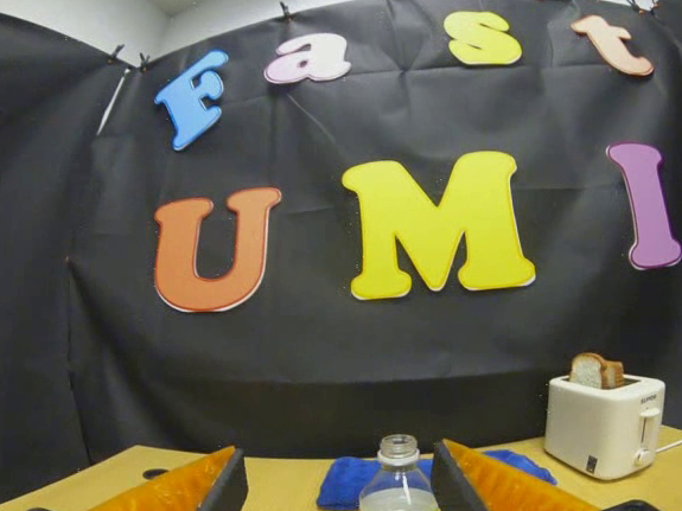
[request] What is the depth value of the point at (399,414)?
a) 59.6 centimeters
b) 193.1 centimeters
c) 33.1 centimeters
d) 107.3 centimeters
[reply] a
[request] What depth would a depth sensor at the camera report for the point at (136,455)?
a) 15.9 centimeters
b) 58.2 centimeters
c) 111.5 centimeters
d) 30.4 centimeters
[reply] b
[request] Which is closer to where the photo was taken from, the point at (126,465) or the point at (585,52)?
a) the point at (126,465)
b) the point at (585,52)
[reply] a
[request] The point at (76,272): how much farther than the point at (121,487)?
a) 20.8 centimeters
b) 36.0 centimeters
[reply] b
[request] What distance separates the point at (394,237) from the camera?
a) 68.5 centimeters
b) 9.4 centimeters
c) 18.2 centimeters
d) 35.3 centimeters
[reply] a
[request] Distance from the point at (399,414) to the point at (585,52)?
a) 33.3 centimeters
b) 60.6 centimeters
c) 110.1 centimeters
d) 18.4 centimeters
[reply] c
